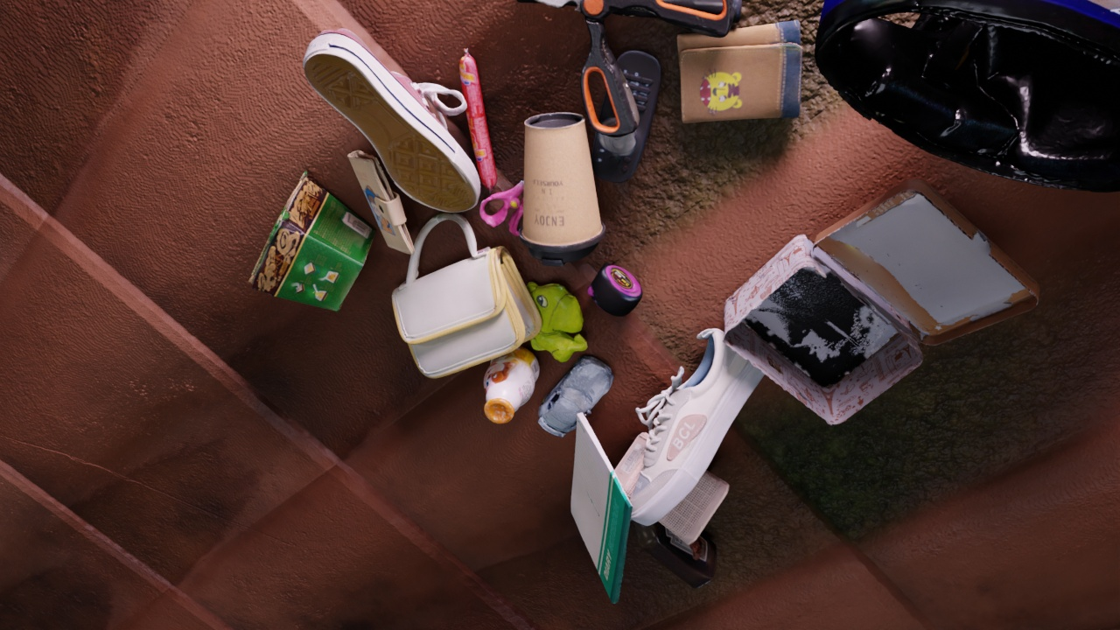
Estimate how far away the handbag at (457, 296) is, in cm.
93.7
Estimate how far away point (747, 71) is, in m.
0.755
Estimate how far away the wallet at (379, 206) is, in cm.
89.1
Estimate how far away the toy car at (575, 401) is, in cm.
100.6
